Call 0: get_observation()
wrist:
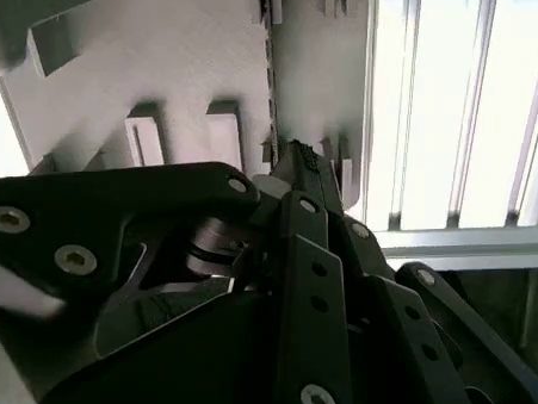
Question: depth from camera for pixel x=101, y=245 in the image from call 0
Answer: 8.0 cm

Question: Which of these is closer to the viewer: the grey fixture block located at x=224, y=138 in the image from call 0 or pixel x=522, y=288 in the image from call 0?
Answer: The grey fixture block located at x=224, y=138 in the image from call 0

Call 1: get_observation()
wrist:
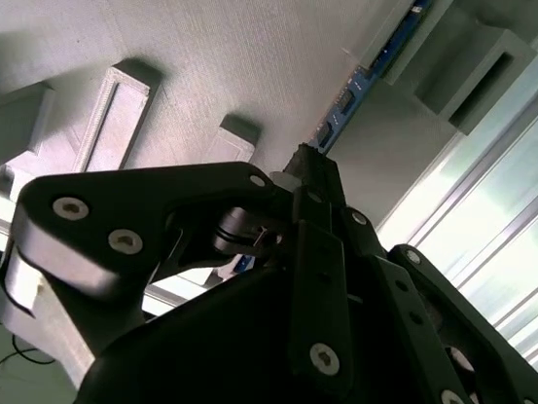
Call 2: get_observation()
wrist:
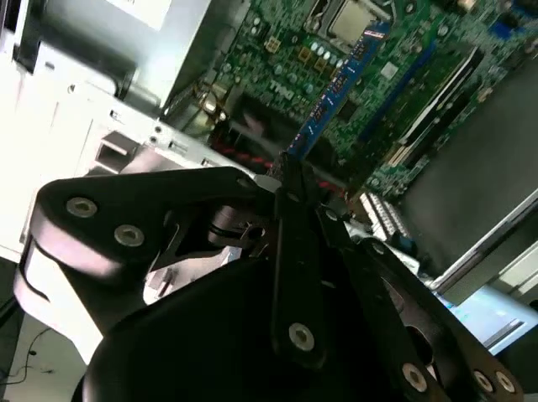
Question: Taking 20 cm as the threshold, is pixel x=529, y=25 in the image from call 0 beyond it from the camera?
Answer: Yes

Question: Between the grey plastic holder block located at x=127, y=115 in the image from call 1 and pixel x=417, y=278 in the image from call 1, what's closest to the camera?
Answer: Pixel x=417, y=278 in the image from call 1

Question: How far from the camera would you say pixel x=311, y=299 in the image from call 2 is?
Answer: 7.6 cm

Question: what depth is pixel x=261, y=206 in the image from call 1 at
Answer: 11.4 cm

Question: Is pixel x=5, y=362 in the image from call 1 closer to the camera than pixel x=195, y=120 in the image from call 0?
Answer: No

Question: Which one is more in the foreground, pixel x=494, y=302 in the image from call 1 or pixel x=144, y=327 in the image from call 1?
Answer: Pixel x=144, y=327 in the image from call 1

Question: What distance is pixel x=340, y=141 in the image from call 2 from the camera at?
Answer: 36.0 cm

